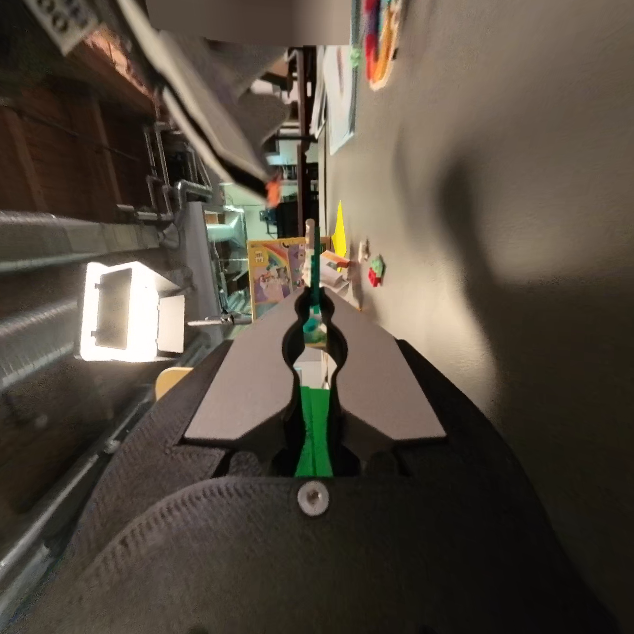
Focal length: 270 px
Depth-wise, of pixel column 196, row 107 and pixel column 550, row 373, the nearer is pixel column 550, row 373.
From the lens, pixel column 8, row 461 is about 219.3cm away.
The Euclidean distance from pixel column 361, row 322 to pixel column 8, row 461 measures 351.0cm.
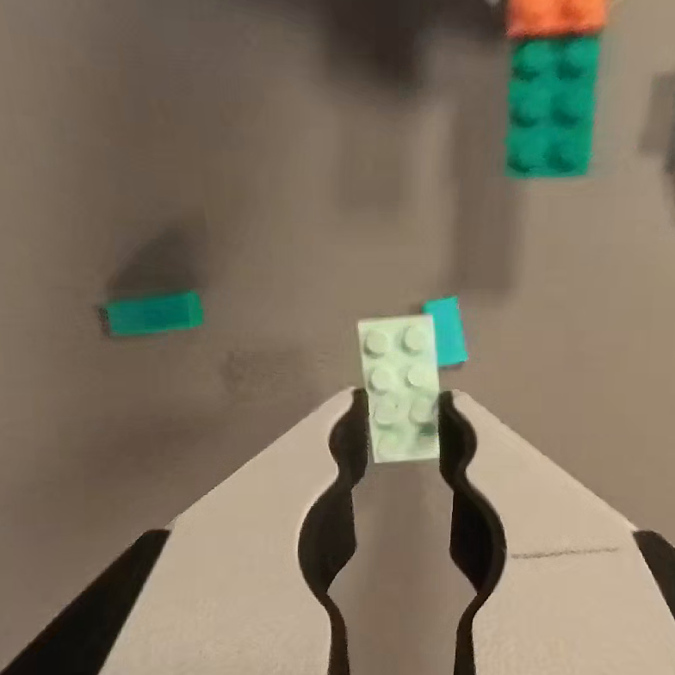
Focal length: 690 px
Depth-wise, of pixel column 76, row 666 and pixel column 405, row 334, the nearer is pixel column 76, row 666.
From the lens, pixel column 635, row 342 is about 16.6cm away.
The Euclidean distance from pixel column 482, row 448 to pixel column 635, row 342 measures 7.8cm.
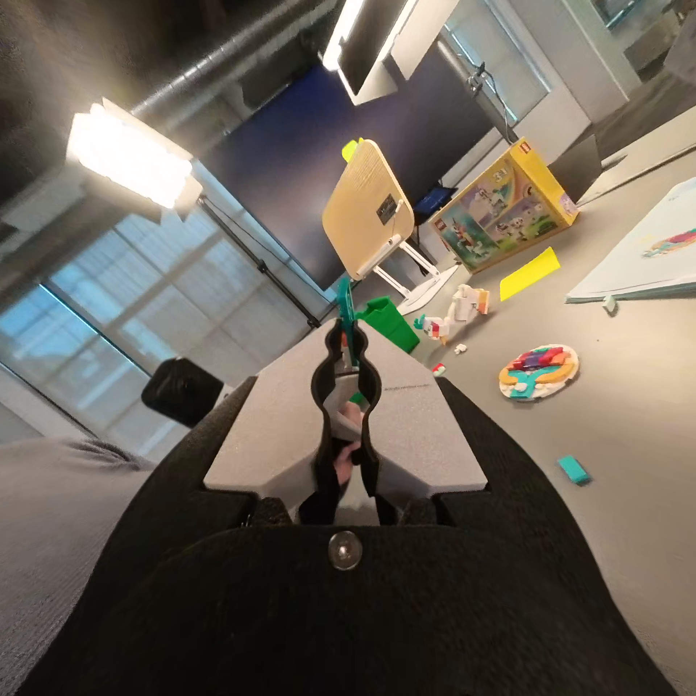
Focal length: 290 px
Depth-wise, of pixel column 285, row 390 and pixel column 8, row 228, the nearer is pixel column 285, row 390.
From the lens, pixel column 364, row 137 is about 175.5cm away.
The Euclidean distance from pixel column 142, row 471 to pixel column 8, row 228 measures 327.2cm.
